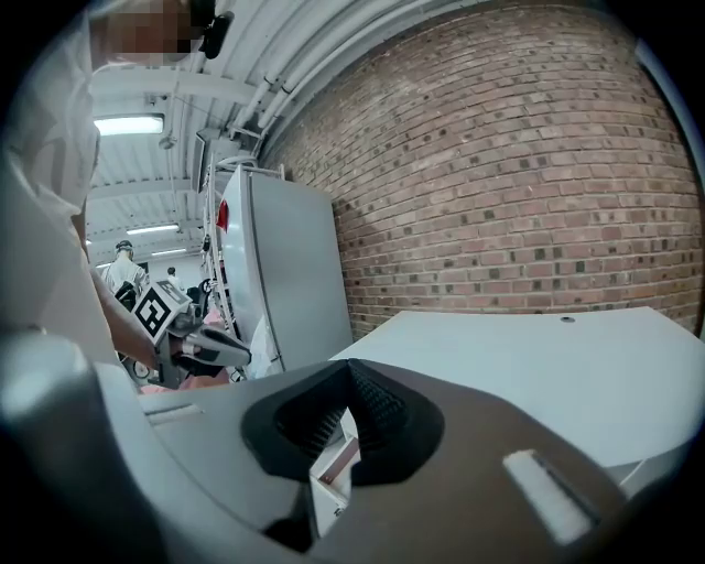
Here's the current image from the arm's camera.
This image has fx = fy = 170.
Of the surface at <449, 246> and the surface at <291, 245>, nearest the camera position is the surface at <449, 246>.
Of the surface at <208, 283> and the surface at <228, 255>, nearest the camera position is the surface at <228, 255>.
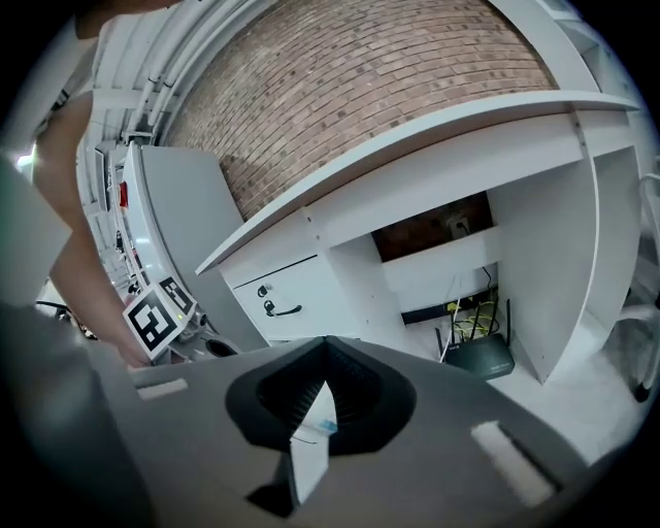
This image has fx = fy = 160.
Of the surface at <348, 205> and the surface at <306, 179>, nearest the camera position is the surface at <306, 179>.
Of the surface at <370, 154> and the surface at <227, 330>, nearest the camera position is the surface at <370, 154>.
